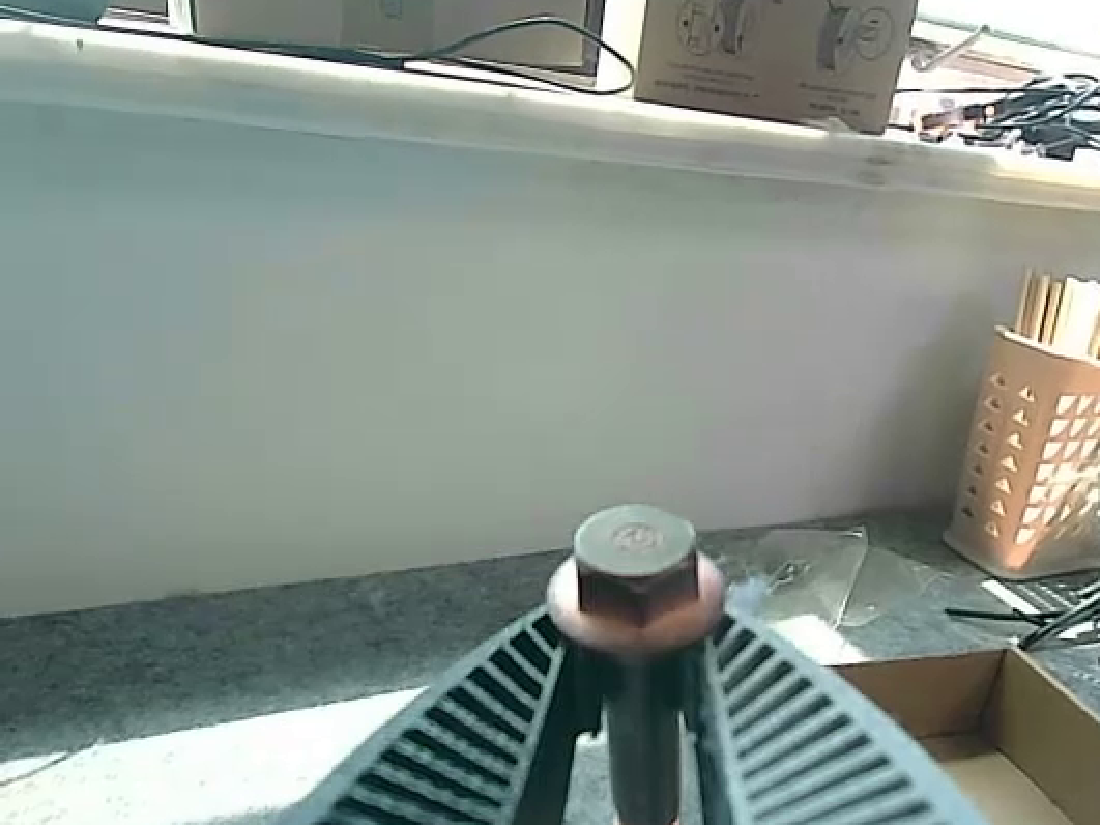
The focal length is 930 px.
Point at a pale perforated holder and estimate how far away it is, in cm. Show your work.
Pixel: (1051, 409)
Edge pixels: (1020, 576), (1064, 355)
Apparent span = √((1064 - 1020)² + (576 - 355)²) = 225 px
Real span ≈ 15.2 cm
Depth = focal length · real span / apparent span = 930 · 15.2 / 225 = 62.8 cm
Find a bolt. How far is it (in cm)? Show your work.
Pixel: (637, 566)
Edge pixels: (577, 571), (697, 560)
Apparent span = √((697 - 577)² + (571 - 560)²) = 121 px
Real span ≈ 1.6 cm
Depth = focal length · real span / apparent span = 930 · 1.6 / 121 = 12.3 cm
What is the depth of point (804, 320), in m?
0.61
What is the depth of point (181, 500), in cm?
47.5
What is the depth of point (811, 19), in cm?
57.3
